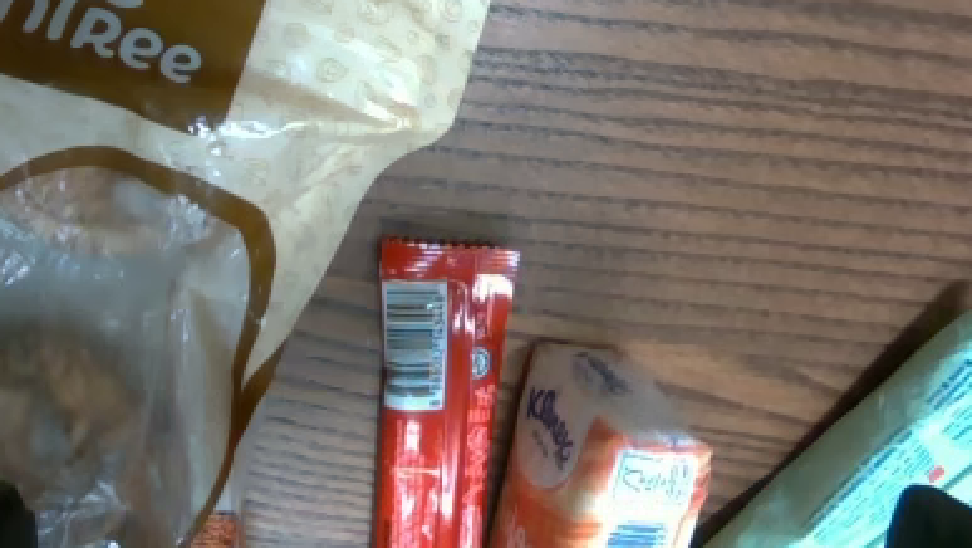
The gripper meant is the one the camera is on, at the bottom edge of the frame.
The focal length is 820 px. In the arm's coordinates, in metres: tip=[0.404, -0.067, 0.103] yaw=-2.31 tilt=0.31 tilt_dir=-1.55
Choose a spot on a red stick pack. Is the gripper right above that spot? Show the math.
Red stick pack: at (443, 280)
Spot straight below the gripper: (341, 272)
Offset right in the image ≈ 0.023 m
Offset up in the image ≈ -0.002 m
Image right, in the arm's axes = (cos(yaw), sin(yaw)) = (cos(-2.31), sin(-2.31)) = (-0.674, -0.739)
Image up, in the arm's axes = (-sin(yaw), cos(yaw)) = (0.739, -0.674)
Move = offset right * image right + offset up * image up = 0.023 * (-0.674, -0.739) + (-0.002) * (0.739, -0.674) = (-0.017, -0.016) m
New position = tip + move = (0.404, -0.067) + (-0.017, -0.016) = (0.387, -0.083) m
Distance to move = sqrt((-0.017)^2 + (-0.016)^2) = 0.023 m
Lined up (within 0.02 m)? 0.023 >= 0.02, so no
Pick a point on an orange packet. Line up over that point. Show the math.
Orange packet: at (606, 481)
Spot straight below the gripper: (341, 272)
Offset right in the image ≈ 0.049 m
Offset up in the image ≈ -0.035 m
Image right, in the arm's axes = (cos(yaw), sin(yaw)) = (cos(-2.31), sin(-2.31)) = (-0.674, -0.739)
Image up, in the arm's axes = (-sin(yaw), cos(yaw)) = (0.739, -0.674)
Move = offset right * image right + offset up * image up = 0.049 * (-0.674, -0.739) + (-0.035) * (0.739, -0.674) = (-0.059, -0.013) m
New position = tip + move = (0.404, -0.067) + (-0.059, -0.013) = (0.345, -0.080) m
Distance to move = sqrt((-0.059)^2 + (-0.013)^2) = 0.060 m
Lined up before moving (within 0.02 m)? 0.060 >= 0.02, so no
